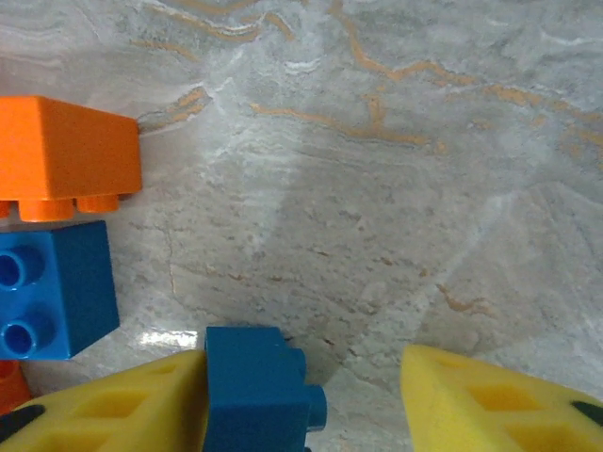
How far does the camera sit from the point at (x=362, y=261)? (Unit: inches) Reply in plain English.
The depth of the point at (x=362, y=261) is 3.7 inches.
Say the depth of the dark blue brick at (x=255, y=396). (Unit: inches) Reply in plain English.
From where the picture was taken, the dark blue brick at (x=255, y=396) is about 2.8 inches away.
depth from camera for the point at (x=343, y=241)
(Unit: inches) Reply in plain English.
The depth of the point at (x=343, y=241) is 3.7 inches.
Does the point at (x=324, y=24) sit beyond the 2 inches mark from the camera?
yes
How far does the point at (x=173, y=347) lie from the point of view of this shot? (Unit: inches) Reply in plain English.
The range from the camera to the point at (x=173, y=347) is 4.1 inches.
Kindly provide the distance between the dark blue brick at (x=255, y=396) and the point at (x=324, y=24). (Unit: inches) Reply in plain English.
Taking depth into account, the dark blue brick at (x=255, y=396) and the point at (x=324, y=24) are 3.3 inches apart.
